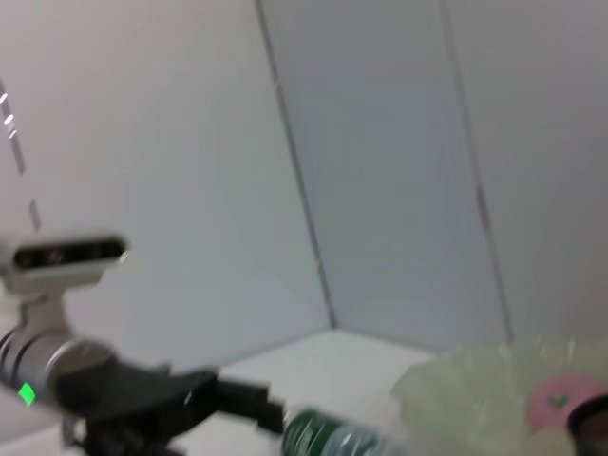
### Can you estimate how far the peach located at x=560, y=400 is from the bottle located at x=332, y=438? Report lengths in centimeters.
18.1 centimetres

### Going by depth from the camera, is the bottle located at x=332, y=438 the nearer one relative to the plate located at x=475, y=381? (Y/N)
Y

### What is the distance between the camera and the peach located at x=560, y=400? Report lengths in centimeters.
45.6 centimetres

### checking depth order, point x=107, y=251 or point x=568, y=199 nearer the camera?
point x=107, y=251

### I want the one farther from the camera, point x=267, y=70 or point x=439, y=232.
point x=267, y=70

